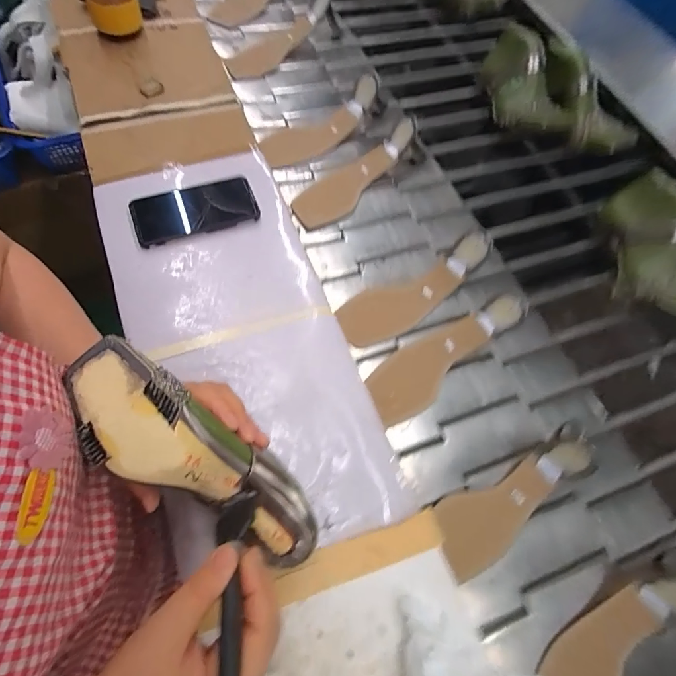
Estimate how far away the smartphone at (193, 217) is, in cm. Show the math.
Edges: (133, 226), (254, 196)
Real size parallel to the image plane ≈ 16.8 cm
Size in pixels = √((254 − 133)² + (226 − 196)²) = 125 px
Focal length ≈ 390 px
Depth = focal length × real size / size in pixels = 390 × 16.8 / 125 = 52.4 cm
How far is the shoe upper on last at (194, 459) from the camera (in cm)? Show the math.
Edges: (67, 372), (312, 553)
Real size parallel to the image plane ≈ 23.6 cm
Size in pixels = √((312 − 67)² + (553 − 372)²) = 305 px
Depth = focal length × real size / size in pixels = 390 × 23.6 / 305 = 30.2 cm
